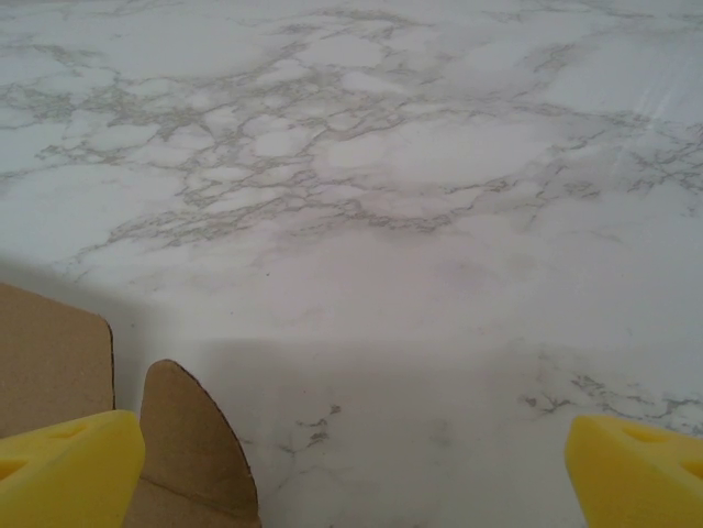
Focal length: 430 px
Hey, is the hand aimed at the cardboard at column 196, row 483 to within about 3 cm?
No.
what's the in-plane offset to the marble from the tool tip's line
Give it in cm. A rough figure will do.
right 2, up 1
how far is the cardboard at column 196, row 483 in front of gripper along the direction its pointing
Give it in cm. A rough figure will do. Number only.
2
